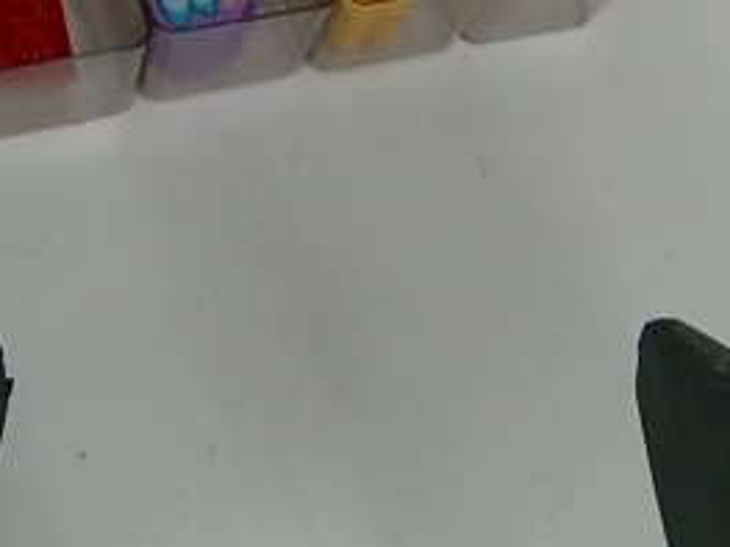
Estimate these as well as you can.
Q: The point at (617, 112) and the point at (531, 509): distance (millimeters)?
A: Approximately 198 millimeters
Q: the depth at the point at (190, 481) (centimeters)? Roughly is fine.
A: Approximately 42 centimeters
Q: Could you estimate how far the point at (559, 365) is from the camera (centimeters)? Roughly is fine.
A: Approximately 48 centimeters
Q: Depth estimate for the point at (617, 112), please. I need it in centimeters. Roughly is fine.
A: Approximately 53 centimeters
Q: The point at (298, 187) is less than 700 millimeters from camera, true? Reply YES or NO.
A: YES
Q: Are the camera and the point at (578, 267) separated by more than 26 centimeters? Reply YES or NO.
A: YES
